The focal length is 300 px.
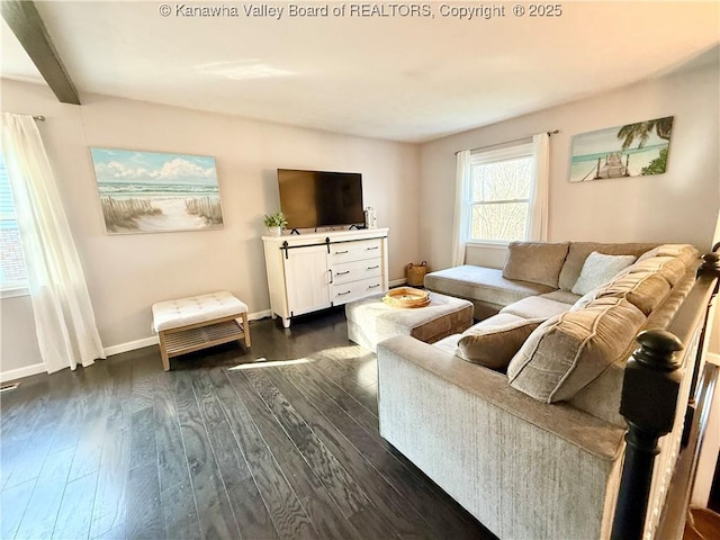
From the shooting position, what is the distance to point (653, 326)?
3.33 feet

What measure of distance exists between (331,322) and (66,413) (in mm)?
2224

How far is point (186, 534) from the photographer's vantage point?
1.21m

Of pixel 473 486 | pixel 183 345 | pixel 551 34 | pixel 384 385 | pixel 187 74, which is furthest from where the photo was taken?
pixel 183 345

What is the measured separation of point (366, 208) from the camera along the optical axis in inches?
170

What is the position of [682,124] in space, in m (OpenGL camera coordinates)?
(2.73, 1.23, -2.51)

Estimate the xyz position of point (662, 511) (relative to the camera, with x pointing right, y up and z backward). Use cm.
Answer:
(124, -99, -122)

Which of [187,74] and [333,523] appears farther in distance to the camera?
[187,74]

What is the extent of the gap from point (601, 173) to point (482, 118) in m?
1.42

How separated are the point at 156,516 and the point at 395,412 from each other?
113cm

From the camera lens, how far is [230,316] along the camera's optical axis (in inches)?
105

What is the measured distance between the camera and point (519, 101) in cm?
305

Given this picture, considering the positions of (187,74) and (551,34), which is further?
(187,74)

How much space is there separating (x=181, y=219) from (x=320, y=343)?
188cm

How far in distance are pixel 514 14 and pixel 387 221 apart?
3153mm

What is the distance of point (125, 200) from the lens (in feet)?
8.96

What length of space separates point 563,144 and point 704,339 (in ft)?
7.67

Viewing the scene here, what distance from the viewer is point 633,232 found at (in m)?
2.89

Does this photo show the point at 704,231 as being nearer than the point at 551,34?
No

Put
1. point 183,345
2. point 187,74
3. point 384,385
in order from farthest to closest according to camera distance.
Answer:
1. point 183,345
2. point 187,74
3. point 384,385

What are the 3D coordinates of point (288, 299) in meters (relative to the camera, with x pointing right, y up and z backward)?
(-0.79, -0.33, -3.29)

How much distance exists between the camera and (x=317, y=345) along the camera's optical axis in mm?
2850

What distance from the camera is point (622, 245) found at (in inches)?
105
